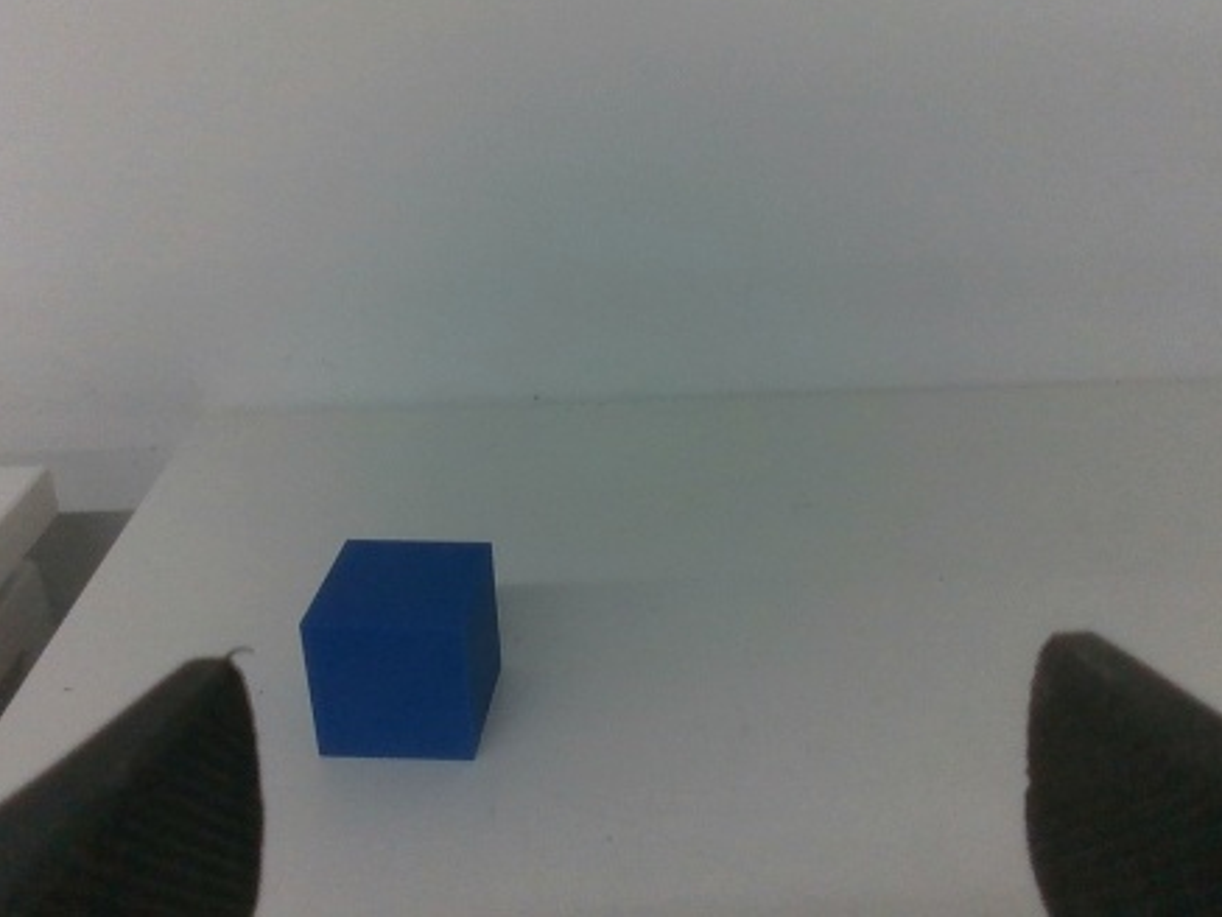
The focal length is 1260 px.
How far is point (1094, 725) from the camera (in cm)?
10.4
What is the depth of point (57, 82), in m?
0.575
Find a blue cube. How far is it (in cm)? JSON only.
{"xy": [398, 627], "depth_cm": 38.2}
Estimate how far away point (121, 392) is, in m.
0.644
